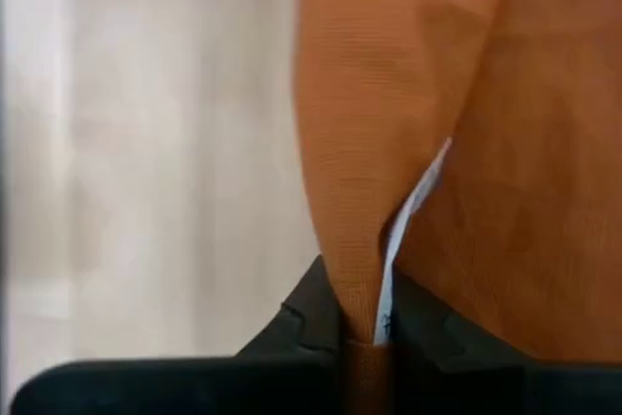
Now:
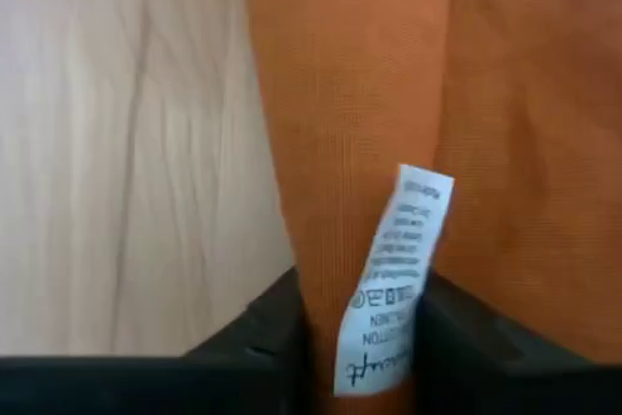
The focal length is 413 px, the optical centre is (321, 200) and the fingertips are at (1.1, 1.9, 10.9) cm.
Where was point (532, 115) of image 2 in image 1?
[579, 112]
